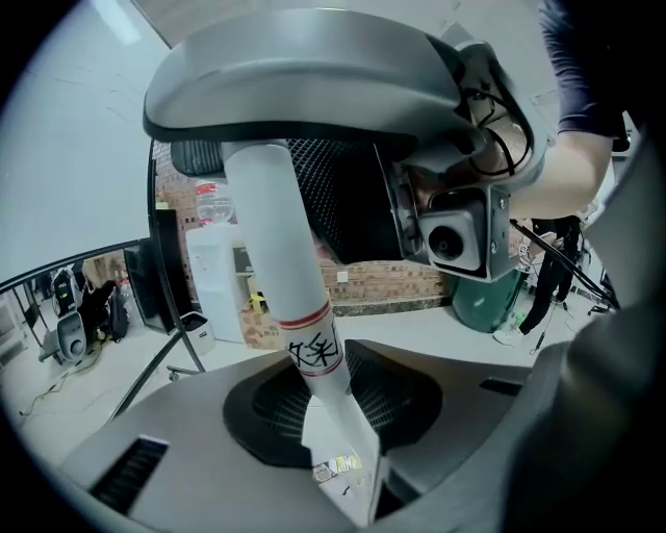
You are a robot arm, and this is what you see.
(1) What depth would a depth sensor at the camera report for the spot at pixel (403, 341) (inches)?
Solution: About 40.7 inches.
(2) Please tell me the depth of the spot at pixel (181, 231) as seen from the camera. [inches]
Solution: About 45.7 inches.
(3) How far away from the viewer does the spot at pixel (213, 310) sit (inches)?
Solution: About 36.6 inches.
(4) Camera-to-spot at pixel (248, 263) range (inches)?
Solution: About 36.2 inches.
